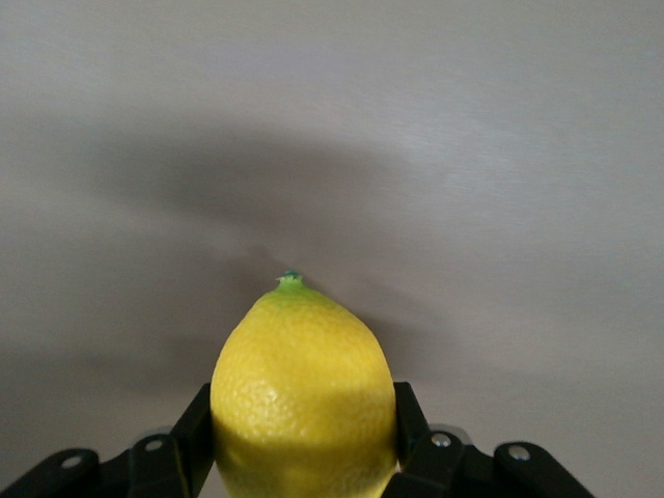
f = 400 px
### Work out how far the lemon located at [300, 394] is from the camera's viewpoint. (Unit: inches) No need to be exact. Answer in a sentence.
Relative to the camera, the lemon located at [300, 394] sits at a depth of 5 in.

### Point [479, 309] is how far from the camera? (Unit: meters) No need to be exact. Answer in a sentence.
Looking through the camera, point [479, 309] is about 0.18 m away.

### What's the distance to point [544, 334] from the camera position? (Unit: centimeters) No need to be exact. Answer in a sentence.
In camera coordinates, point [544, 334] has a depth of 18 cm.

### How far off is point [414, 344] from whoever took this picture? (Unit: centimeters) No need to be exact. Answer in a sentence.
Point [414, 344] is at a depth of 19 cm.

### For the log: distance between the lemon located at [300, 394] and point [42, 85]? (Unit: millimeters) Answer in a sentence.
The Euclidean distance from the lemon located at [300, 394] to point [42, 85] measures 167 mm.

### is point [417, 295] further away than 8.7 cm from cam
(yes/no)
yes

